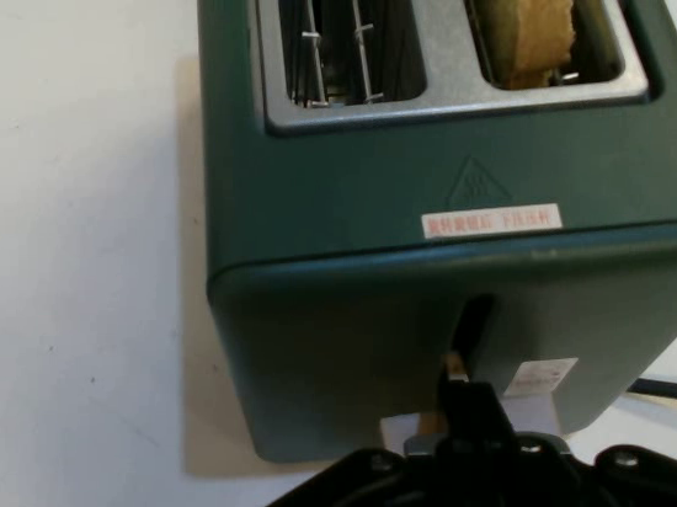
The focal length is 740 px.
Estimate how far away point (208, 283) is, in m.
0.171
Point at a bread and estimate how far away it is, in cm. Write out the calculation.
Location: (528, 33)
Endpoints: (486, 44), (571, 44)
Apparent span = 571 − 486 = 85 px
True span ≈ 2.1 cm
Depth = focal length × true span / apparent span = 740 × 2.1 / 85 = 18.3 cm
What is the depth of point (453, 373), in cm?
19.7
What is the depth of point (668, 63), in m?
0.188
